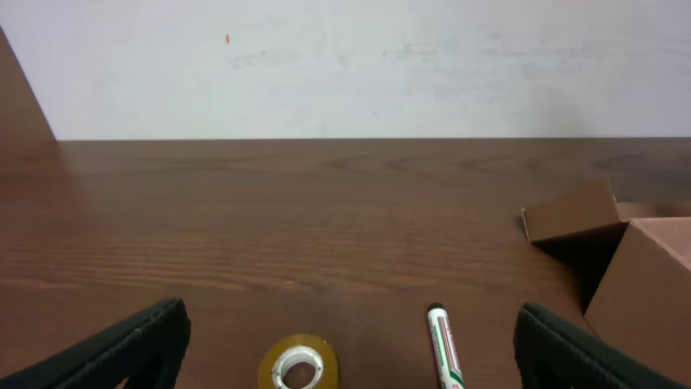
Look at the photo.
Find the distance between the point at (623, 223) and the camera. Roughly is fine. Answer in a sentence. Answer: Measured from the camera, the point at (623, 223) is 25 cm away.
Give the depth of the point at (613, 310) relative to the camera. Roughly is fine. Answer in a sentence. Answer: The camera is separated from the point at (613, 310) by 25 cm.
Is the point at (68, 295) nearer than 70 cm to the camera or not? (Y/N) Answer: Y
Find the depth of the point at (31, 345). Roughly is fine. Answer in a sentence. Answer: The point at (31, 345) has a depth from the camera of 28 cm.
